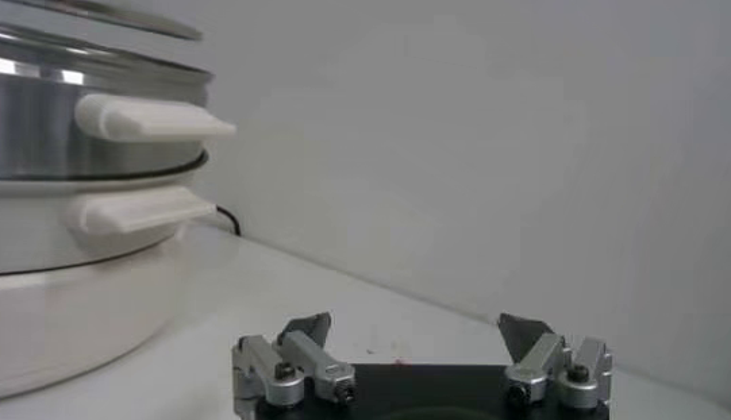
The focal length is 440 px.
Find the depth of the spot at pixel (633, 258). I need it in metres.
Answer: Estimated at 0.446 metres.
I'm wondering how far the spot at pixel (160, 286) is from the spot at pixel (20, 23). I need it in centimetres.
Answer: My estimate is 19.6 centimetres.
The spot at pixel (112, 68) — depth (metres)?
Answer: I'd estimate 0.266 metres.
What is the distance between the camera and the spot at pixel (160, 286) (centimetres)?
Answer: It's roughly 35.9 centimetres from the lens.
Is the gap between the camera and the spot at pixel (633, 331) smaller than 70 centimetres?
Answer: Yes
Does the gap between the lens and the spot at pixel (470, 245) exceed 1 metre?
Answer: No
